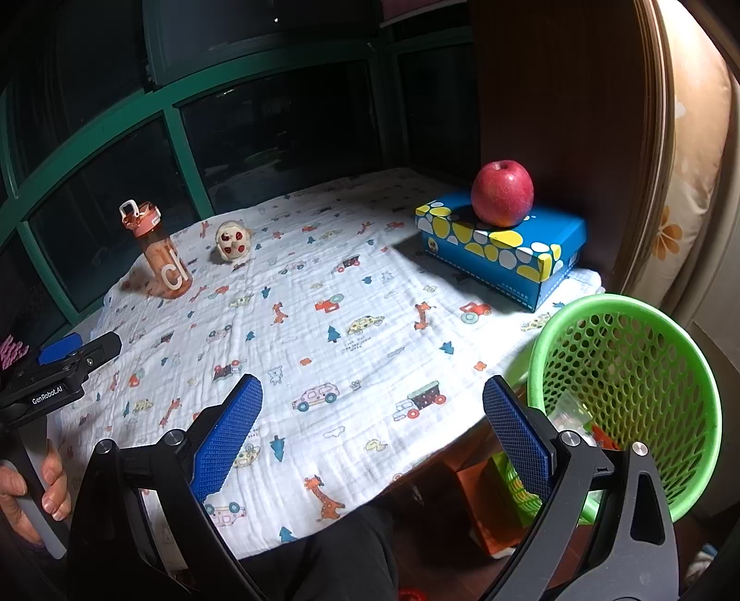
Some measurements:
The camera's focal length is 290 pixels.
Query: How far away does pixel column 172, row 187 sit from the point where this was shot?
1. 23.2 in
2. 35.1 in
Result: 1. 23.2 in
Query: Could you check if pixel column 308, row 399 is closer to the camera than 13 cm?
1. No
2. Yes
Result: 1. No
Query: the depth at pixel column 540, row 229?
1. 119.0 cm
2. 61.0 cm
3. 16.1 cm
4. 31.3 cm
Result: 4. 31.3 cm
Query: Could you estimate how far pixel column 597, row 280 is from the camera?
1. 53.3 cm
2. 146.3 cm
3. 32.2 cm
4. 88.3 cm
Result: 3. 32.2 cm
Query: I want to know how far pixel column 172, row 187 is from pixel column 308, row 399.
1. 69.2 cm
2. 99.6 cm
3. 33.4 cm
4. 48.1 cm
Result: 1. 69.2 cm
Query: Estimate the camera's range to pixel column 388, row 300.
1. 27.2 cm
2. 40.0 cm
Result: 2. 40.0 cm
